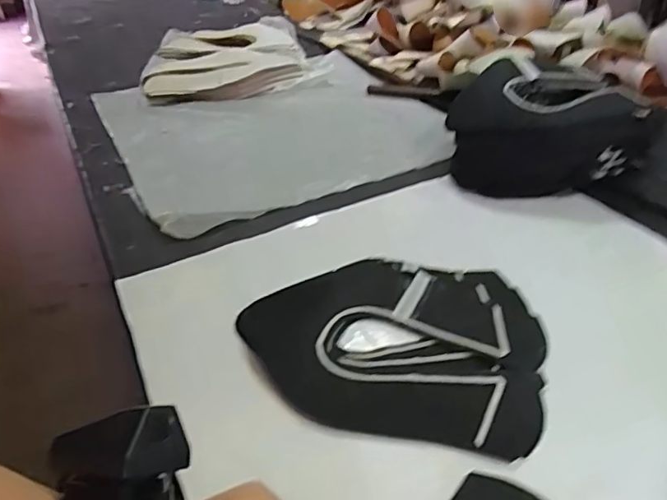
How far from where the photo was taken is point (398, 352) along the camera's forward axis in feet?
1.42

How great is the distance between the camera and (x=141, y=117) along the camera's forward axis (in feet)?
2.88

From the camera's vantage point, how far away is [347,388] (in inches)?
16.08

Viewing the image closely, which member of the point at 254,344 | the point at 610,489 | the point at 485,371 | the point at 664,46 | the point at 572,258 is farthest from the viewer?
the point at 664,46

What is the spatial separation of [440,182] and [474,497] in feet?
1.33

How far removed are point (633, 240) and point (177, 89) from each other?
761mm

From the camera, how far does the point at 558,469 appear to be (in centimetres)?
33.9

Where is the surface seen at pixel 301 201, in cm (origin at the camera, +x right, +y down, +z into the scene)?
(-3.7, -5.7, 63.2)

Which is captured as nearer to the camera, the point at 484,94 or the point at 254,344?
the point at 254,344

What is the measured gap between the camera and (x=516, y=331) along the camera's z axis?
42.8 cm

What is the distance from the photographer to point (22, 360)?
165.4 cm

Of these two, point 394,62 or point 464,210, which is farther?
point 394,62

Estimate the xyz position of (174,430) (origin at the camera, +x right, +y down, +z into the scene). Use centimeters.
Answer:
(-6.8, 7.8, 23.5)

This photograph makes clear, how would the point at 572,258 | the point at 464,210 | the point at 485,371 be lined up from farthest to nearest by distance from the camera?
the point at 464,210 → the point at 572,258 → the point at 485,371

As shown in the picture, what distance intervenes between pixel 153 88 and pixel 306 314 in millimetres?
657

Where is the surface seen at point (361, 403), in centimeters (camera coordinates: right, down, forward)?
(2.1, 11.4, 39.5)

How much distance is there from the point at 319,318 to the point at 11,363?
154.6cm

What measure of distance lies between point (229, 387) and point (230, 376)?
1.3 centimetres

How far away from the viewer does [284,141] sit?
0.74 metres

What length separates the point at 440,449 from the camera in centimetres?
35.6

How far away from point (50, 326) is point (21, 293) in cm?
13.1

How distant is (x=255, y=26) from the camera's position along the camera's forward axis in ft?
4.04

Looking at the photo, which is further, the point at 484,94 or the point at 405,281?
the point at 484,94
